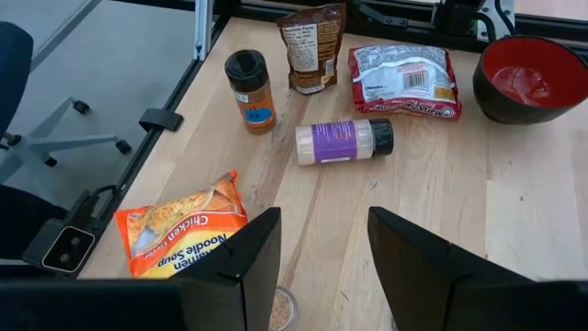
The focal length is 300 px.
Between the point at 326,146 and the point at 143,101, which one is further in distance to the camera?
the point at 143,101

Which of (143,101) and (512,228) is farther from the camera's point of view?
(143,101)

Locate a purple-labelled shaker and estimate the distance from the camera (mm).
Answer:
[344,141], 338 mm

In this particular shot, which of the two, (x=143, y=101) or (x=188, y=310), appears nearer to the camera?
(x=188, y=310)

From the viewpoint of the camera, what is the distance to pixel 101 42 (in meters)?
1.86

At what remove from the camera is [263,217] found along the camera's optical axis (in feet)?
0.31

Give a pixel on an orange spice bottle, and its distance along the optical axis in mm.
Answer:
(252, 89), 325 mm

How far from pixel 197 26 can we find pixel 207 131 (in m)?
0.18

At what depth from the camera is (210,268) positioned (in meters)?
0.06

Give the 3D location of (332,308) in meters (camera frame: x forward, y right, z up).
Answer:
(0.297, 0.037, -0.141)

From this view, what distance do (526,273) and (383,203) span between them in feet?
0.51

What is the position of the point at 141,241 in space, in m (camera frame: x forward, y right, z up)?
(0.303, -0.157, -0.075)

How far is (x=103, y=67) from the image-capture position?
5.724ft

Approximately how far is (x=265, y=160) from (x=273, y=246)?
11.72 inches

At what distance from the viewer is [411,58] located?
1.226 feet

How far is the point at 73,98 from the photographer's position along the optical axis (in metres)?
1.54

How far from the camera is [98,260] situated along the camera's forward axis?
336mm

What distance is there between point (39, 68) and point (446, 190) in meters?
2.33

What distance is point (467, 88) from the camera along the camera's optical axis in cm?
41.3
